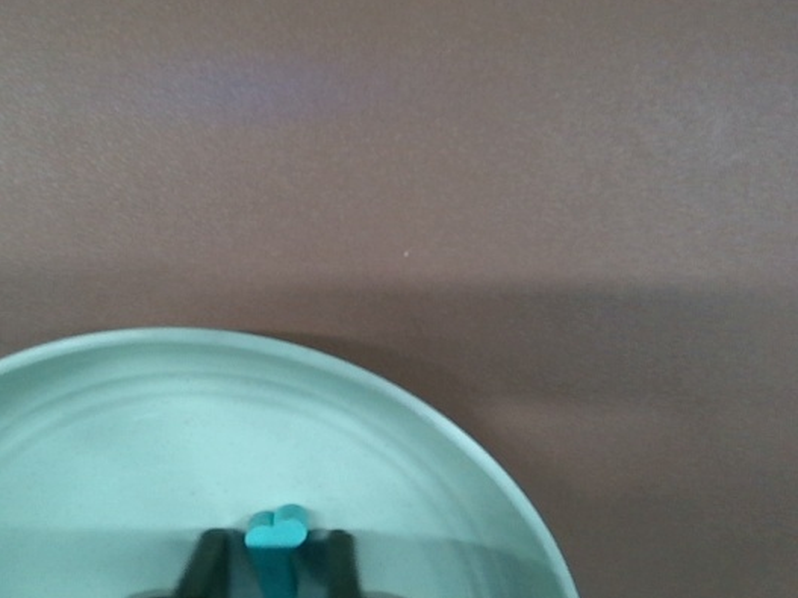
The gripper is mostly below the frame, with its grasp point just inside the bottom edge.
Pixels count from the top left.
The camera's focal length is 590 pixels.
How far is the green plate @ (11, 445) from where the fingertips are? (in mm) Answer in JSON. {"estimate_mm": 78}
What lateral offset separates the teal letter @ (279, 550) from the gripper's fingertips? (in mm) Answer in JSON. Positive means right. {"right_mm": 1}
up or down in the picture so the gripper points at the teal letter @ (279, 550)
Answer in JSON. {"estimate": "up"}
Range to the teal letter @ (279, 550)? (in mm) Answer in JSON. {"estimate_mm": 146}
